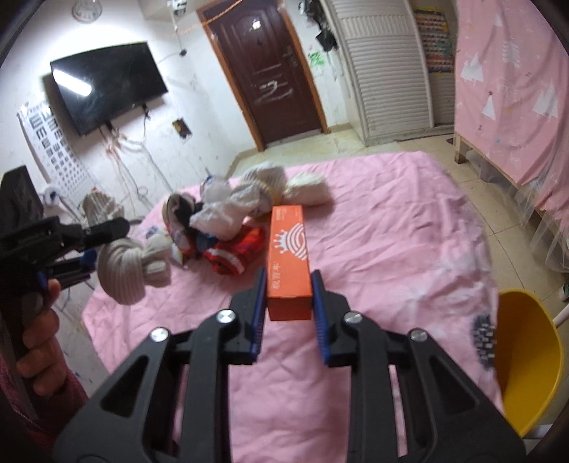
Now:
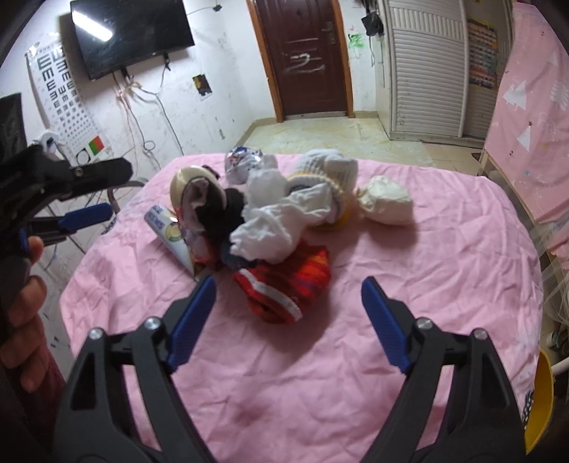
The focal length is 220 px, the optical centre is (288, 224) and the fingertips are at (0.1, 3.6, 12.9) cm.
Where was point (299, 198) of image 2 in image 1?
[237, 197]
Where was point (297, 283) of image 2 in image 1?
[238, 247]
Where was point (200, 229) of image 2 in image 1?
[181, 228]
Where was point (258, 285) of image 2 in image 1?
[214, 252]
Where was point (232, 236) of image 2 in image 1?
[191, 218]
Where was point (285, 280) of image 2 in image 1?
[231, 247]
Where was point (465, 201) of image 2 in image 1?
[379, 172]
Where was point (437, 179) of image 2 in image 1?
[358, 163]
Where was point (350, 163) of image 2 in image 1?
[275, 168]
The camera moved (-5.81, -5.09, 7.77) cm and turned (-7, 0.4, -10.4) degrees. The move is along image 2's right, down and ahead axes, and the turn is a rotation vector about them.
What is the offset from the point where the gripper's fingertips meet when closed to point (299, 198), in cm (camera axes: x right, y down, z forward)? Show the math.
In image 1: (237, 197)
Lens distortion: small
Without the rotation = (237, 197) rotated by (7, -0.4, 10.4) degrees = (242, 160)
Disparity in x = 242 - 299 = -57 px
Pixels from centre = 242 - 288 = -46 px
Depth = (focal length * move right - pixels from centre * move ahead) / disparity = (220 * (-5.81) - (-46) * 7.77) / (-57) = (-1278.2 - (-357.42)) / (-57) = -920.78 / (-57) = 16.2 cm
Right of the camera = (x - centre x) * depth / focal length = (299 - 288) * 16.2 / 220 = 0.8 cm
Down from the camera = (y - centre y) * depth / focal length = (198 - 224) * 16.2 / 220 = -1.9 cm
Offset = (right, down, depth) - fingertips = (0.8, -1.9, 16.2) - (0.1, 3.6, 12.9) = (0.7, -5.5, 3.3) cm
If I closed now, would that point be between the fingertips? no
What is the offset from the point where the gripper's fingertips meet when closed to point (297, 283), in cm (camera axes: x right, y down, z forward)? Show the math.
In image 1: (238, 247)
Lens distortion: small
Without the rotation = (238, 247) rotated by (7, -0.4, 10.4) degrees = (236, 211)
Disparity in y = 211 - 283 = -72 px
Pixels from centre = 211 - 224 = -13 px
Depth = (focal length * move down - pixels from centre * move ahead) / disparity = (220 * (-5.09) - (-13) * 7.77) / (-72) = (-1119.8 - (-101.01)) / (-72) = -1018.79 / (-72) = 14.1 cm
Right of the camera = (x - centre x) * depth / focal length = (297 - 288) * 14.1 / 220 = 0.6 cm
Down from the camera = (y - centre y) * depth / focal length = (283 - 224) * 14.1 / 220 = 3.8 cm
Offset = (right, down, depth) - fingertips = (0.6, 3.8, 14.1) - (0.1, 3.6, 12.9) = (0.5, 0.2, 1.2) cm
If I closed now, would that point be between the fingertips? maybe
